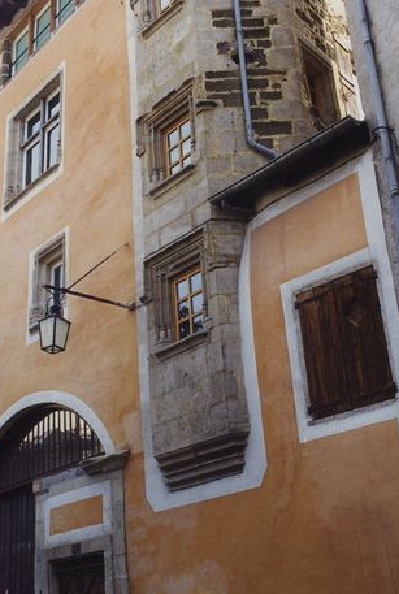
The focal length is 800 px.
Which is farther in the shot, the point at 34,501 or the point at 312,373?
the point at 34,501

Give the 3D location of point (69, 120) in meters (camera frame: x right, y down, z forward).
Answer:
(-2.20, -2.99, 13.50)

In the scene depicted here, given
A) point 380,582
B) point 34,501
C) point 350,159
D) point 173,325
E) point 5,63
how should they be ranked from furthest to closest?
point 5,63 > point 34,501 > point 173,325 > point 350,159 > point 380,582

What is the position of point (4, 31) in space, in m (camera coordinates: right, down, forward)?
(-4.13, -5.62, 16.90)

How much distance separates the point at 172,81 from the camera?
1115cm

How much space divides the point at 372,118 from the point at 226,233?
87.2 inches

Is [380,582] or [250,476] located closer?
[380,582]

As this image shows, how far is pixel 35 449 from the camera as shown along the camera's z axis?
40.4 feet

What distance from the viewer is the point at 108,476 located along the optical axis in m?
10.3

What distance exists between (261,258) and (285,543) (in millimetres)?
3180

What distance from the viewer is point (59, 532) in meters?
11.0

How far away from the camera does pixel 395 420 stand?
7.31 meters

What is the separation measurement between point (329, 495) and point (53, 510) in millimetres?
5009

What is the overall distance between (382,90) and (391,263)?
6.40ft

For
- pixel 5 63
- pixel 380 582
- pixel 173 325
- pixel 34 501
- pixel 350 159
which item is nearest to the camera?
pixel 380 582

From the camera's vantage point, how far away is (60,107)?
46.3 feet

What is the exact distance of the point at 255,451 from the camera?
8.53 m

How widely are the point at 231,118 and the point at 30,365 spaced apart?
5.07 metres

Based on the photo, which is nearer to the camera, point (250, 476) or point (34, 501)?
point (250, 476)

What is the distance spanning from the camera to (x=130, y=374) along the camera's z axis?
10381 millimetres

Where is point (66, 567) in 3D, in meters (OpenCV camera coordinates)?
(-1.82, 3.72, 10.94)

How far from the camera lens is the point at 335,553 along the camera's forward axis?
745cm

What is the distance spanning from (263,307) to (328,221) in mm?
1209
